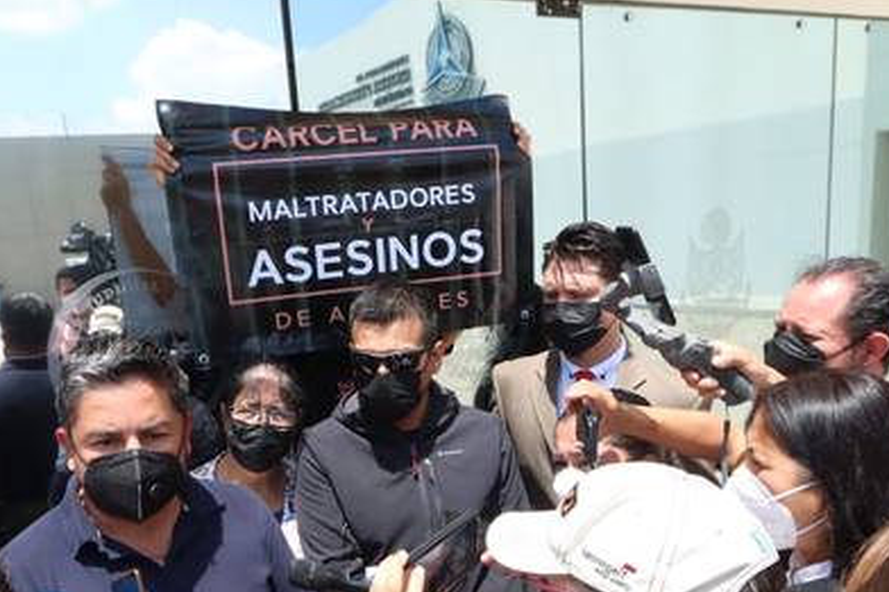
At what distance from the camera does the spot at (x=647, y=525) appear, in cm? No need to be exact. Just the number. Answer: 93
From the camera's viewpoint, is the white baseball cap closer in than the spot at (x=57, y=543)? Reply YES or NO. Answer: YES.
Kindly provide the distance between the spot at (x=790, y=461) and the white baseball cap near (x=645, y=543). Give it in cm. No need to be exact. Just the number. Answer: 40
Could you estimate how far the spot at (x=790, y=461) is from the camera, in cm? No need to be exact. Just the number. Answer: 121
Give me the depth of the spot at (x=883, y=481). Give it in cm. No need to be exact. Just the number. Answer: 118
